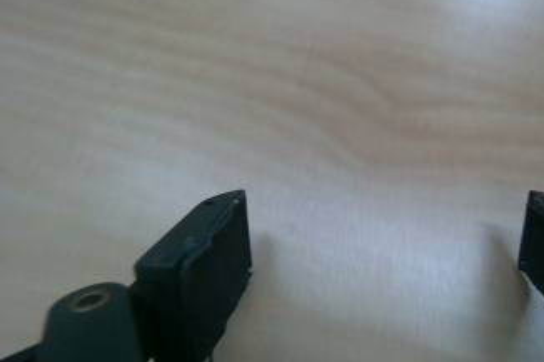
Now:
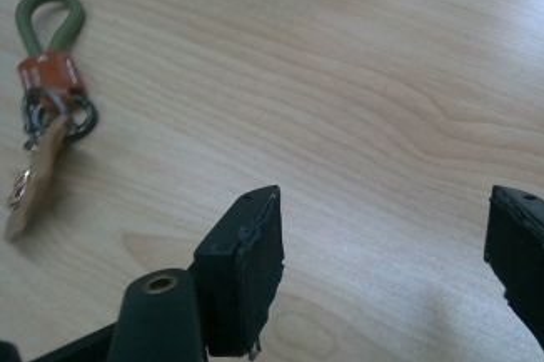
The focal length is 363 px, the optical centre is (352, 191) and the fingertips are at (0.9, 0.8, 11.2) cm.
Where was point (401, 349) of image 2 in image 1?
out of view
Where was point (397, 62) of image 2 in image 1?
[318, 34]
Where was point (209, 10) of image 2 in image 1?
out of view
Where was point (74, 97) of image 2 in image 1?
out of view
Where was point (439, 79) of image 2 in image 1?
[378, 52]
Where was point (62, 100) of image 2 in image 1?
out of view
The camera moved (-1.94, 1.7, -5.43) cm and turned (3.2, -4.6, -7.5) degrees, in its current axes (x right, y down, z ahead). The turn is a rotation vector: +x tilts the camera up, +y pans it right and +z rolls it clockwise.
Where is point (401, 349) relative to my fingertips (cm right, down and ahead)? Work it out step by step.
In image 1: out of view, so can't triangulate
Depth: about 13.4 cm
Right of the camera = (x - centre x) * depth / focal length = (401 - 352) * 13.4 / 363 = 1.8 cm
Down from the camera = (y - centre y) * depth / focal length = (349 - 191) * 13.4 / 363 = 5.8 cm
From the fingertips = (right, down, depth) - fingertips = (1.8, 5.8, 13.4) - (0.9, 0.8, 11.2) = (0.9, 5.0, 2.2) cm
Is that point where the fingertips would close? no
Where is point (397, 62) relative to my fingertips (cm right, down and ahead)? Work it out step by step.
In image 1: (318, 34)
Lens distortion: small
Corrected for the turn = (318, 34) rotated by (-3.2, 4.6, 7.5) degrees = (367, 57)
Disparity in x = 367 - 397 = -30 px
Pixels from centre = 367 - 352 = 15 px
Depth = (focal length * move right - pixels from centre * move ahead) / disparity = (363 * (-1.94) - 15 * (-5.43)) / (-30) = (-704.22 - (-81.45)) / (-30) = -622.77 / (-30) = 20.8 cm
Right of the camera = (x - centre x) * depth / focal length = (397 - 352) * 20.8 / 363 = 2.6 cm
Down from the camera = (y - centre y) * depth / focal length = (62 - 191) * 20.8 / 363 = -7.4 cm
From the fingertips = (right, down, depth) - fingertips = (2.6, -7.4, 20.8) - (0.9, 0.8, 11.2) = (1.7, -8.2, 9.6) cm
Is that point where the fingertips would close? no
